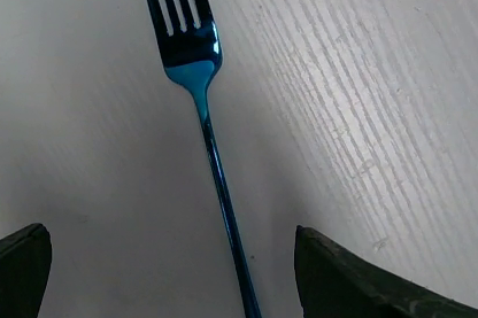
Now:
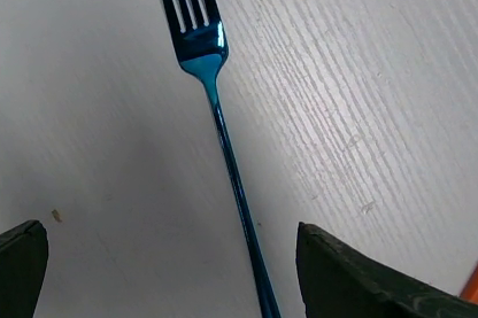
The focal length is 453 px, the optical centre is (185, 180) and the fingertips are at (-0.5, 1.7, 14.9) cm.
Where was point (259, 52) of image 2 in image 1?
[258, 60]
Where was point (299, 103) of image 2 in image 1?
[303, 121]
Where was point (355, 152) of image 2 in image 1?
[367, 179]
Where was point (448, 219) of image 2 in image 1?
[476, 263]
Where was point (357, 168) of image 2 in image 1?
[370, 198]
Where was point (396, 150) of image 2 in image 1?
[417, 180]
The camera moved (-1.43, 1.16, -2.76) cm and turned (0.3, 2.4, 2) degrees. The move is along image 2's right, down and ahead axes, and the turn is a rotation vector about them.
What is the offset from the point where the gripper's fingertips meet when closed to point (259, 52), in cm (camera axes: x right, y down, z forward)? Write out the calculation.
Same point in image 1: (258, 60)
Lens distortion: small
With the camera's turn undone = (258, 60) rotated by (-0.3, -2.4, -2) degrees = (234, 61)
Shift in x = 234 - 259 = -25 px
Pixels from centre = 234 - 185 = 49 px
Depth = (focal length · move right - pixels from centre · move ahead) / shift = (453 · (-1.43) - 49 · (-2.76)) / (-25) = (-647.79 - (-135.24)) / (-25) = -512.55 / (-25) = 20.5 cm
Right of the camera = (x - centre x) · depth / focal length = (259 - 185) · 20.5 / 453 = 3.3 cm
Down from the camera = (y - centre y) · depth / focal length = (52 - 180) · 20.5 / 453 = -5.8 cm
From the fingertips = (right, down, depth) - fingertips = (3.3, -5.8, 20.5) - (-0.5, 1.7, 14.9) = (3.8, -7.5, 5.6) cm
Between the fingers? no
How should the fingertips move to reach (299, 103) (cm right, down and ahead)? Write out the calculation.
Same point in image 1: (303, 121)
Lens distortion: small
With the camera's turn undone = (303, 121) rotated by (-0.3, -2.4, -2) degrees = (281, 120)
Shift in x = 281 - 299 = -18 px
Pixels from centre = 281 - 185 = 96 px
Depth = (focal length · move right - pixels from centre · move ahead) / shift = (453 · (-1.43) - 96 · (-2.76)) / (-18) = (-647.79 - (-264.96)) / (-18) = -382.83 / (-18) = 21.3 cm
Right of the camera = (x - centre x) · depth / focal length = (299 - 185) · 21.3 / 453 = 5.4 cm
Down from the camera = (y - centre y) · depth / focal length = (103 - 180) · 21.3 / 453 = -3.6 cm
From the fingertips = (right, down, depth) - fingertips = (5.4, -3.6, 21.3) - (-0.5, 1.7, 14.9) = (5.9, -5.3, 6.4) cm
Between the fingers? no
